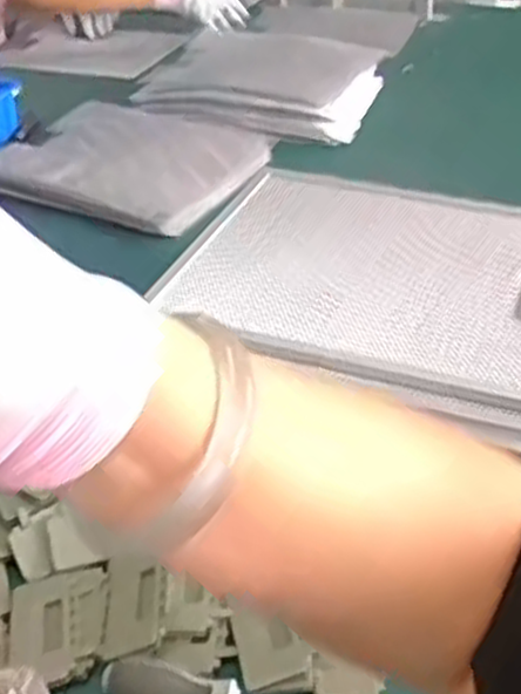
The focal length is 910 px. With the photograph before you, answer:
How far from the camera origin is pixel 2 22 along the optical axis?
166.7cm

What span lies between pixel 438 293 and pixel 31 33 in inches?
47.78

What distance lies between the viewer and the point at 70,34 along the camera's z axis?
1.722 m

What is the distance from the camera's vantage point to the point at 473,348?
0.850 metres

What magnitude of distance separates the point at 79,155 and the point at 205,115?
8.11 inches

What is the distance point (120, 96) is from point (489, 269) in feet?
2.781

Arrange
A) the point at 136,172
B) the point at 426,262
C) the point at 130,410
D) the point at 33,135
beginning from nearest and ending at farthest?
the point at 130,410
the point at 426,262
the point at 136,172
the point at 33,135

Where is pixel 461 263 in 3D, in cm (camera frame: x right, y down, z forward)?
(18.6, -7.8, 83.4)

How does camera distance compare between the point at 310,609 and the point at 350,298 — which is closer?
the point at 310,609

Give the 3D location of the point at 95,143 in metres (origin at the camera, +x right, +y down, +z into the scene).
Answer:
(-0.237, -0.292, 1.280)

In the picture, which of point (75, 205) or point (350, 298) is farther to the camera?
point (75, 205)

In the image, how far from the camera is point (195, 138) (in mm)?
1285

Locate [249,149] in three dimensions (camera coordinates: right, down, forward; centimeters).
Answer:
(-1.6, -27.6, 124.9)

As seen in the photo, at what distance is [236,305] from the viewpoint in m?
0.903

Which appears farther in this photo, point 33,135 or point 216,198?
point 33,135

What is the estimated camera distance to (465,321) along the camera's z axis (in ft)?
2.782

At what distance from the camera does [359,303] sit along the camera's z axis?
2.876ft

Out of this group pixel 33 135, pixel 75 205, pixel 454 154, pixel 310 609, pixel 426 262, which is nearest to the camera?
pixel 310 609

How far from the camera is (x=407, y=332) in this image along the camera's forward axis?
2.853ft

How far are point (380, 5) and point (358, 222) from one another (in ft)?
3.890

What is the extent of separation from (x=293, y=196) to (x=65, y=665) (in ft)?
1.509

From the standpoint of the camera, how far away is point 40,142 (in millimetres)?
1312

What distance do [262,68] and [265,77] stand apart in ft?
0.072
